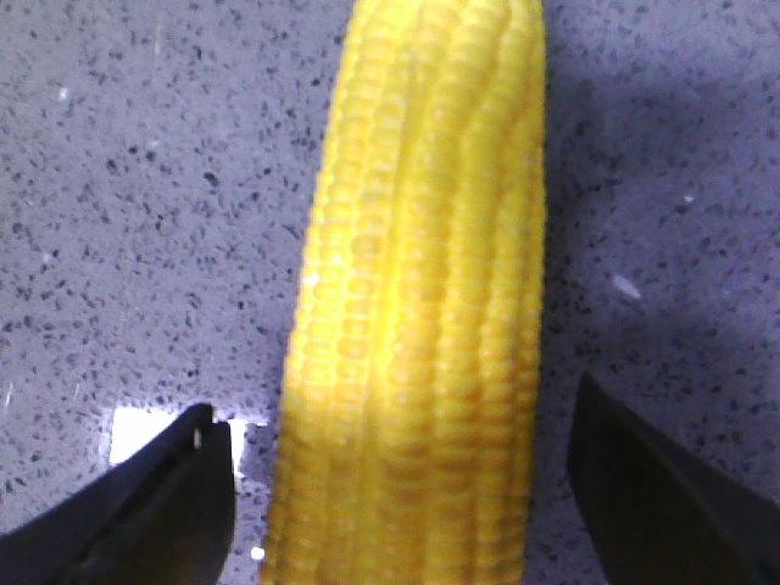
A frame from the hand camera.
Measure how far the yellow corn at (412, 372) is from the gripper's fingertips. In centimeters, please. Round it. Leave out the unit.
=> 2
